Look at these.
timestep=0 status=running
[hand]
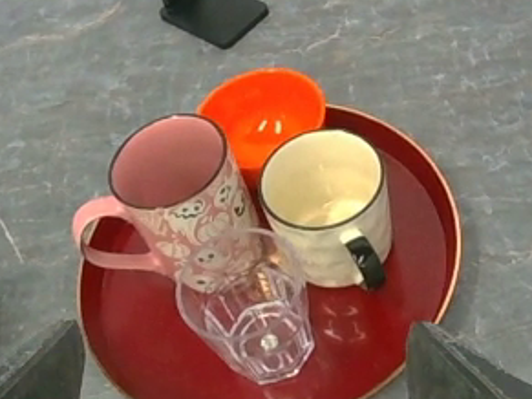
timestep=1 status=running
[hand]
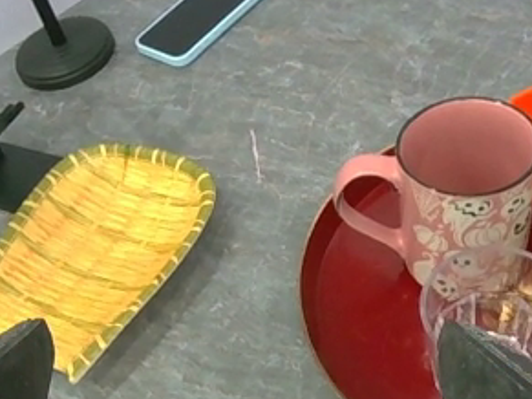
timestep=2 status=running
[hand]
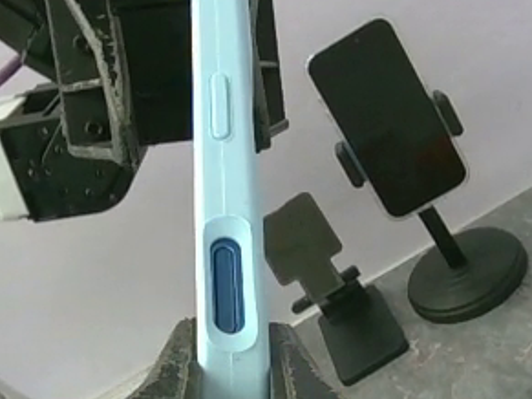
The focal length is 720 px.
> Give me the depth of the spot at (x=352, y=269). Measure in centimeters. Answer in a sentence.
From where the picture was taken, the spot at (x=352, y=269) is about 65cm away.
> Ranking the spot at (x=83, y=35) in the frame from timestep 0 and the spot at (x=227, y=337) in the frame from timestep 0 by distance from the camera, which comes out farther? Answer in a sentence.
Looking at the spot at (x=83, y=35) in the frame from timestep 0 and the spot at (x=227, y=337) in the frame from timestep 0, the one further back is the spot at (x=83, y=35) in the frame from timestep 0.
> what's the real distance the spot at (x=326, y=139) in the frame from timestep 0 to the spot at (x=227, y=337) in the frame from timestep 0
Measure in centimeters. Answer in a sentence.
Measured point to point, the spot at (x=326, y=139) in the frame from timestep 0 and the spot at (x=227, y=337) in the frame from timestep 0 are 16cm apart.
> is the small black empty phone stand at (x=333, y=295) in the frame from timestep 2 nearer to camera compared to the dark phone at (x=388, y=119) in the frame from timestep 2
No.
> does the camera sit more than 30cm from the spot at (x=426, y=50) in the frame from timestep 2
Yes.
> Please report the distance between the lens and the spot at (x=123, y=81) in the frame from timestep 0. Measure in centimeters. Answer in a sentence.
The spot at (x=123, y=81) in the frame from timestep 0 has a depth from the camera of 76cm.
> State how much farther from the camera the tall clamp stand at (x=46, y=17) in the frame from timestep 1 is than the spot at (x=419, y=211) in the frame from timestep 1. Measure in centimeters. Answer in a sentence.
Depth-wise, the tall clamp stand at (x=46, y=17) in the frame from timestep 1 exceeds the spot at (x=419, y=211) in the frame from timestep 1 by 31cm.
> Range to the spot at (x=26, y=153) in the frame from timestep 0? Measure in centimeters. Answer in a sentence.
The distance between the lens and the spot at (x=26, y=153) in the frame from timestep 0 is 73cm.
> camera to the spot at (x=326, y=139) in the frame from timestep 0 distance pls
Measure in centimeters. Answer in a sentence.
In camera coordinates, the spot at (x=326, y=139) in the frame from timestep 0 has a depth of 52cm.
